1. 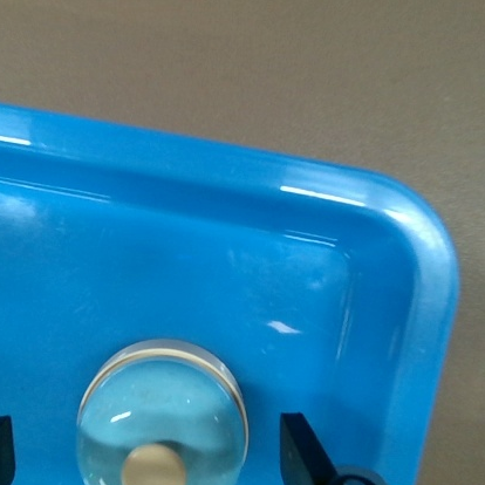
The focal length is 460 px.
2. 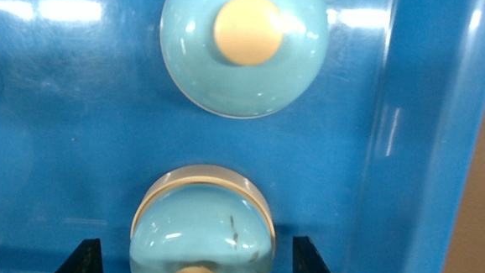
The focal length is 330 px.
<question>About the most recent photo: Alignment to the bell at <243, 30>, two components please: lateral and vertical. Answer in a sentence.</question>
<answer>The move is 17 mm right and 94 mm up.</answer>
